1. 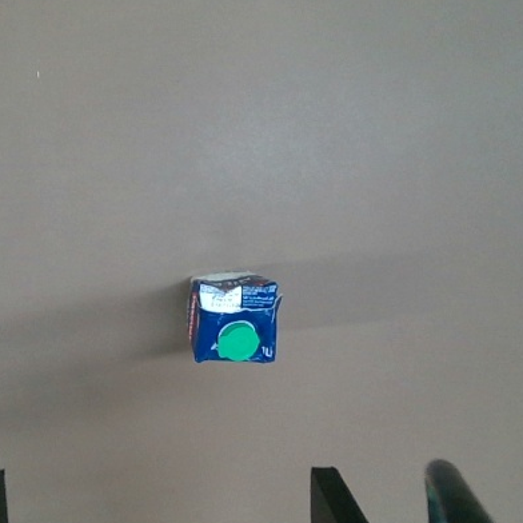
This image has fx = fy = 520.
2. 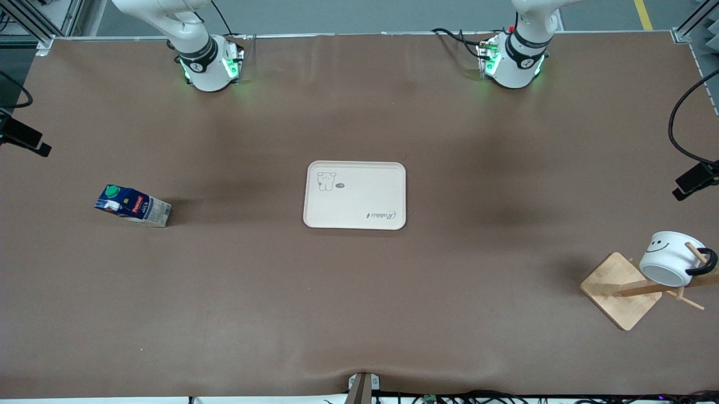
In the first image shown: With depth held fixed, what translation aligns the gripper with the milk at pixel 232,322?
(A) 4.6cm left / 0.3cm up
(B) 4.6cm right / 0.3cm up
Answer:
B
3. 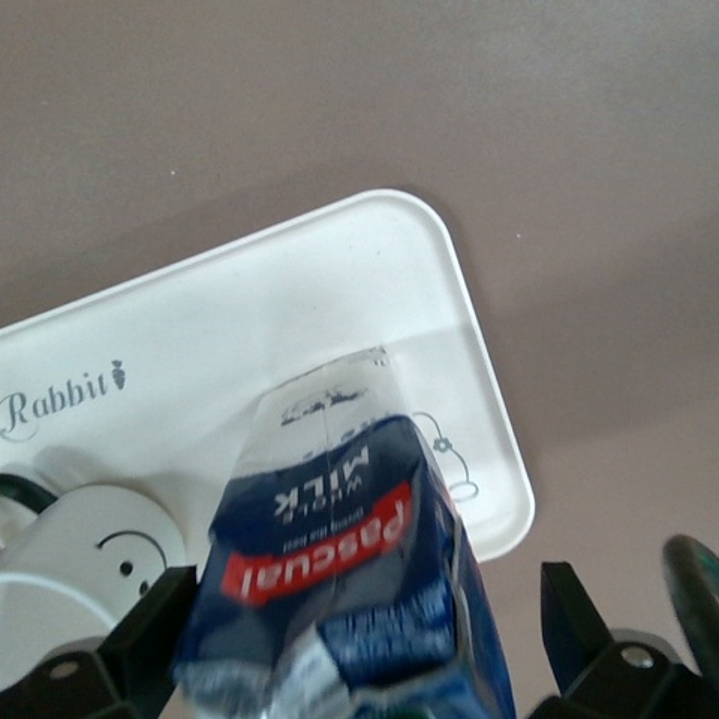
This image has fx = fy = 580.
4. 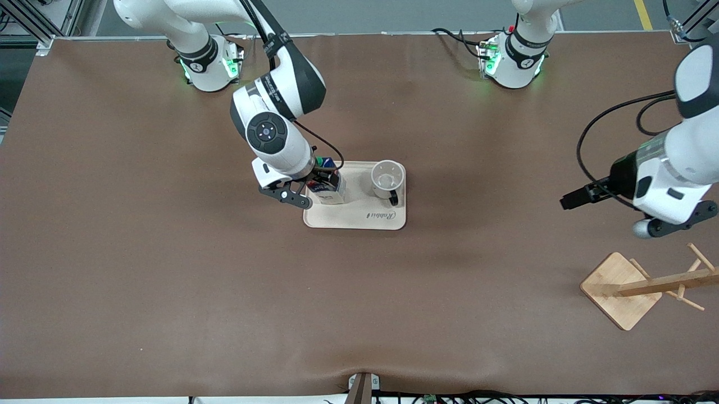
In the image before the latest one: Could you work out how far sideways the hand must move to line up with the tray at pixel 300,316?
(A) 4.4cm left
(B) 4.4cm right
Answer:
A
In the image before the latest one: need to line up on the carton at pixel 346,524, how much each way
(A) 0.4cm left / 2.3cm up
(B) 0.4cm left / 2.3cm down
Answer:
A
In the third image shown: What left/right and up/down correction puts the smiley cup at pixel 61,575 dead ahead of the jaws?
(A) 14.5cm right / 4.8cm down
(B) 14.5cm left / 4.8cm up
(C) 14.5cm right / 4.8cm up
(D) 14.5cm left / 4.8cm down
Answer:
D
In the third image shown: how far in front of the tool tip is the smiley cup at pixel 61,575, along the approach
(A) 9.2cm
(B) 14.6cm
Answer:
A
